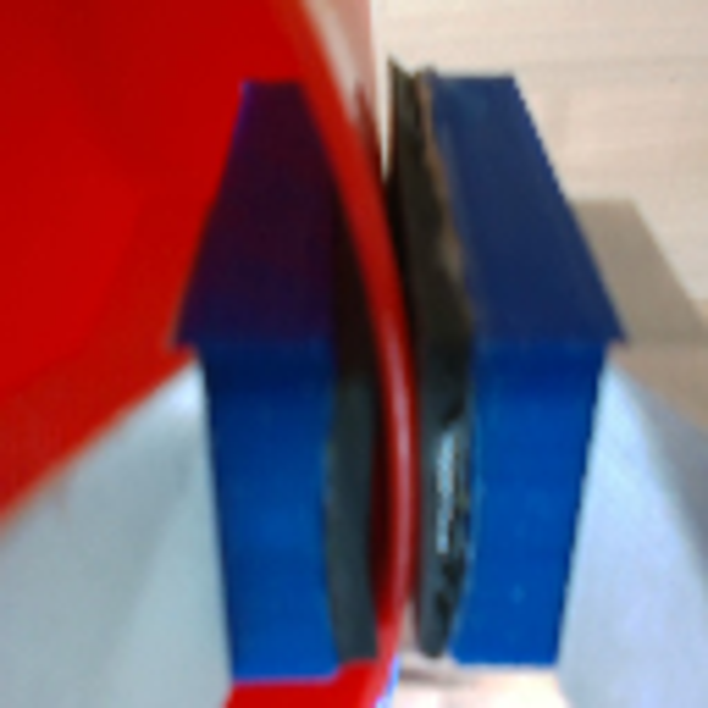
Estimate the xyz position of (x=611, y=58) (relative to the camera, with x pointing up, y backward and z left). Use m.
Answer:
(0.111, -0.347, -0.129)

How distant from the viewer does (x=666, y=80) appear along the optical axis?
35.2 centimetres

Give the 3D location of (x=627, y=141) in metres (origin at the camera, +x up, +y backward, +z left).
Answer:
(0.085, -0.369, -0.146)

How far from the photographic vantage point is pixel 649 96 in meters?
0.356

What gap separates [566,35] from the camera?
34.2 centimetres

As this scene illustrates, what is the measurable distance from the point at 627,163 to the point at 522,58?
0.255ft

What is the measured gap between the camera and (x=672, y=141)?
36.8 centimetres

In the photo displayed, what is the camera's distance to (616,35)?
34.2cm

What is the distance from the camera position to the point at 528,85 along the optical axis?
13.93 inches

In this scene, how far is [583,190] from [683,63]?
66mm

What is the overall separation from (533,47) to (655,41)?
0.197 feet

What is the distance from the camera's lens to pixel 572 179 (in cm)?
38.0

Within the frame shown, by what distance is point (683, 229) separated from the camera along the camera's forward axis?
0.395 m

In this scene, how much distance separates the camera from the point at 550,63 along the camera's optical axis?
1.141 feet

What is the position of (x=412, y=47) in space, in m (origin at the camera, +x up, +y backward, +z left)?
(0.115, -0.344, -0.029)
